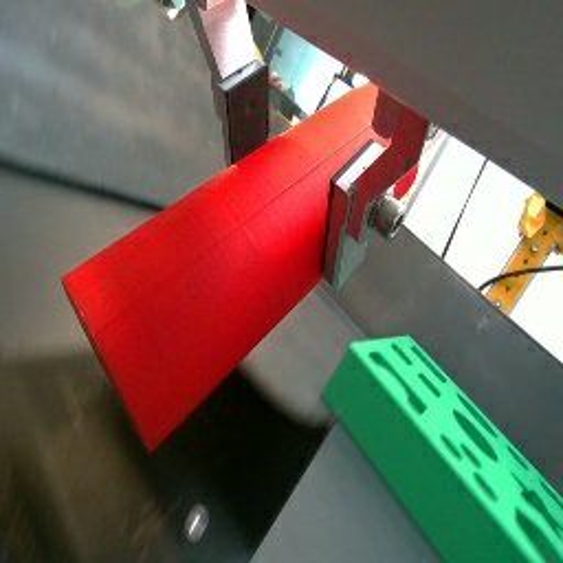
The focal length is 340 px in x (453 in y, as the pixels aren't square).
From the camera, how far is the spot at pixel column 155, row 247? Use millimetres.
roughly 98 mm

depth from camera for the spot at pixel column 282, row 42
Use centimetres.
roughly 487.5 cm

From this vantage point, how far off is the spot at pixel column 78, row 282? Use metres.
roughly 0.092 m

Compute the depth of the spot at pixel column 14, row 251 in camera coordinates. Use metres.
roughly 0.219 m

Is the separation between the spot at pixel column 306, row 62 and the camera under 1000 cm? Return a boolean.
true

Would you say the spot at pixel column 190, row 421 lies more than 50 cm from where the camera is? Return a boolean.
false

